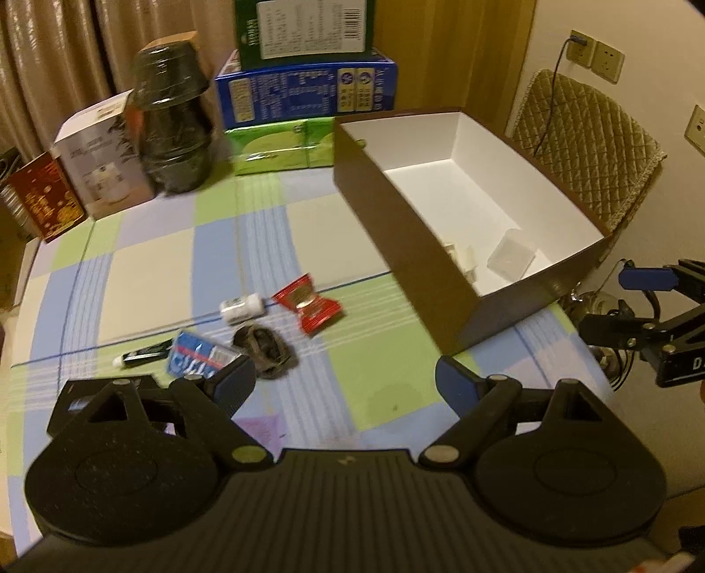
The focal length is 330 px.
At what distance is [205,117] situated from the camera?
45.6cm

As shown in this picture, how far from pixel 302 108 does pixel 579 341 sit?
20.90 inches

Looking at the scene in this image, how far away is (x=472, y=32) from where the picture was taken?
1.991 ft

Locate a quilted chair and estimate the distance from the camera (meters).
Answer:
[586,145], 0.594 meters

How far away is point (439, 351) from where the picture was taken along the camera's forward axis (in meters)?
0.350

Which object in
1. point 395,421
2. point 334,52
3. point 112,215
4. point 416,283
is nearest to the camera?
point 395,421

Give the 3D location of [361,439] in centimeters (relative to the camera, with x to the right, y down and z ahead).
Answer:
(1.5, 15.2, 29.0)

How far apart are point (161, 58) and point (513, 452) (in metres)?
0.535

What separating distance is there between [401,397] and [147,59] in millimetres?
552

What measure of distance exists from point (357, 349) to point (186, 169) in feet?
1.296

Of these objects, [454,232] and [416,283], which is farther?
[454,232]

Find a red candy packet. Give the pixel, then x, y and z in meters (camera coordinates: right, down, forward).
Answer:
(309, 303), at (-0.040, 0.025, 0.357)

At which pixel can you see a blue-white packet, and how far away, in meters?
[198,359], 0.299 meters

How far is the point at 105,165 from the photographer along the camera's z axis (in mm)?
411

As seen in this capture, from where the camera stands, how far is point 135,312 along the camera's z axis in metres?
0.368

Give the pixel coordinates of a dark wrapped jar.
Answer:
(174, 127)

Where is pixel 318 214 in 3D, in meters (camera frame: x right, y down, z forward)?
(-0.041, -0.100, 0.485)

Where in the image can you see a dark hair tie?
(265, 346)

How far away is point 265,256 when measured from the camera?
433 mm

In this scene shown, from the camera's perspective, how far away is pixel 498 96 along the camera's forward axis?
2.599 ft

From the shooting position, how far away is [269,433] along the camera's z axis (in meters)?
0.284

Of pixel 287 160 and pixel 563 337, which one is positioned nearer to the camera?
pixel 563 337

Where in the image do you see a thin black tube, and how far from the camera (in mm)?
(143,354), 325 mm
